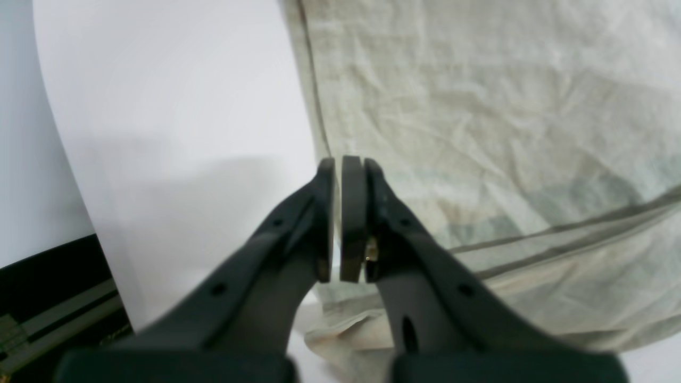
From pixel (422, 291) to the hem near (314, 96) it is 6 inches.
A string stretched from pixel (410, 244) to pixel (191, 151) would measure 8 inches.
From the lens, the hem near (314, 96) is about 7 inches away.
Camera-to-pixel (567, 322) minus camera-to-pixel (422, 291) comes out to 3 inches.
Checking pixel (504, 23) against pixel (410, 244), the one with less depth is pixel (410, 244).
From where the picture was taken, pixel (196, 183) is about 9 inches away.
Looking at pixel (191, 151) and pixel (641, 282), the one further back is pixel (191, 151).
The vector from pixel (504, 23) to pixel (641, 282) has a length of 5 inches.
